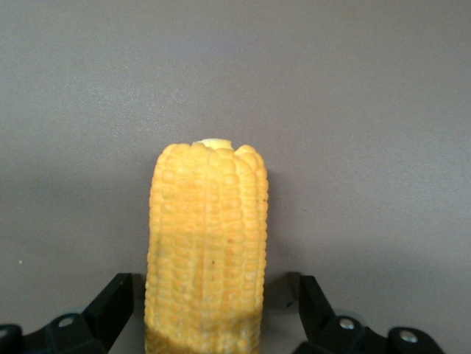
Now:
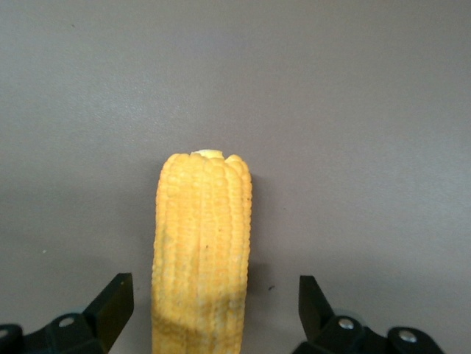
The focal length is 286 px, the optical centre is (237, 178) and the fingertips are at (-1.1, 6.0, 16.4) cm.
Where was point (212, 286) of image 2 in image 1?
[220, 312]
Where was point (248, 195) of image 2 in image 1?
[264, 195]
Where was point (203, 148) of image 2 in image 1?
[207, 137]
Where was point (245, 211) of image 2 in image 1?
[260, 215]
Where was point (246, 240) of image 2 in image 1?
[262, 252]
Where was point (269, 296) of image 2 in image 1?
[288, 312]
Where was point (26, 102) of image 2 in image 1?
out of view
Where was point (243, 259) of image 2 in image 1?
[258, 276]
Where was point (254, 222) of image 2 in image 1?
[270, 228]
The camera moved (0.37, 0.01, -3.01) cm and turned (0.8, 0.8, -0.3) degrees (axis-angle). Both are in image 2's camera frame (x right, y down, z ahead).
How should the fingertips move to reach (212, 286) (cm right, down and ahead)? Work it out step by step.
Same point in image 1: (220, 312)
Lens distortion: small
Without the rotation = (220, 312) rotated by (-0.8, -0.8, 0.3) degrees = (215, 317)
Shift in y = 317 - 286 = 31 px
Pixels from centre = 317 - 178 = 139 px
Depth = (focal length · move down - pixels from centre · move ahead) / shift = (286 · 0.01 - 139 · (-3.01)) / 31 = (2.86 - (-418.39)) / 31 = 421.25 / 31 = 13.6 cm
Right of the camera = (x - centre x) · depth / focal length = (212 - 237) · 13.6 / 286 = -1.2 cm
Down from the camera = (y - centre y) · depth / focal length = (286 - 178) · 13.6 / 286 = 5.1 cm
From the fingertips = (right, down, depth) - fingertips = (-1.2, 5.1, 13.6) - (-1.1, 6.0, 16.4) = (-0.1, -0.9, -2.8) cm
Between the fingers? maybe
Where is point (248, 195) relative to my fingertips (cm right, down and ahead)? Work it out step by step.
Same point in image 1: (264, 195)
Lens distortion: small
Without the rotation = (264, 195) rotated by (-0.8, -0.8, 0.3) degrees = (260, 199)
Shift in x = 260 - 248 = 12 px
Pixels from centre = 260 - 237 = 23 px
Depth = (focal length · move right - pixels from centre · move ahead) / shift = (286 · 0.37 - 23 · (-3.01)) / 12 = (105.82 - (-69.23)) / 12 = 175.05 / 12 = 14.6 cm
Right of the camera = (x - centre x) · depth / focal length = (248 - 237) · 14.6 / 286 = 0.6 cm
Down from the camera = (y - centre y) · depth / focal length = (195 - 178) · 14.6 / 286 = 0.9 cm
From the fingertips = (right, down, depth) - fingertips = (0.6, 0.9, 14.6) - (-1.1, 6.0, 16.4) = (1.7, -5.1, -1.8) cm
Between the fingers? no
